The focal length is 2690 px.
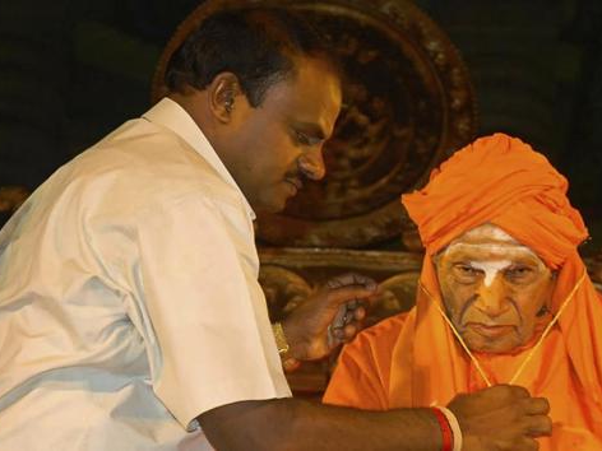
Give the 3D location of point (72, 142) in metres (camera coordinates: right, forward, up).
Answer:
(-0.83, 9.81, 0.30)

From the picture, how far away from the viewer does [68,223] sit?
4.14 meters

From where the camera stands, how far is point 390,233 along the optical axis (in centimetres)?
950

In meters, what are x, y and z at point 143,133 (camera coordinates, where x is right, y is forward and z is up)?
(-0.25, 4.34, 0.15)

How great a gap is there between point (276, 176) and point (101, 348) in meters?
0.58

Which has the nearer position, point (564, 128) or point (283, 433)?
point (283, 433)

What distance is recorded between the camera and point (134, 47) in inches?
385

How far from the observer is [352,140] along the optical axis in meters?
9.64

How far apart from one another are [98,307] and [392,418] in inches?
19.1

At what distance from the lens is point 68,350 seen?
162 inches

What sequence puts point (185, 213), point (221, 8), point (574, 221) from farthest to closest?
point (221, 8) > point (574, 221) > point (185, 213)

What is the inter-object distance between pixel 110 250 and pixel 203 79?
0.56 metres

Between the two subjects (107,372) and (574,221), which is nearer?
(107,372)

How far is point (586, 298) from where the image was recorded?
20.5 ft

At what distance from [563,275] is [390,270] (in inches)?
88.2

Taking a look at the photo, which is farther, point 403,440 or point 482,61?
point 482,61

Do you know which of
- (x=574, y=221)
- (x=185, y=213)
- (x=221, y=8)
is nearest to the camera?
(x=185, y=213)

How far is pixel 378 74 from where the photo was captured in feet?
31.3

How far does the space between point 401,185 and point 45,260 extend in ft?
18.0

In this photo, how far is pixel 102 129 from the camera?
387 inches

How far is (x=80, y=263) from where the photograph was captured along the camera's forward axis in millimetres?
4096

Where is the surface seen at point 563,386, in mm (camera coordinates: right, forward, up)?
(605, 6216, -373)

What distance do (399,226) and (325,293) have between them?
4.13 meters
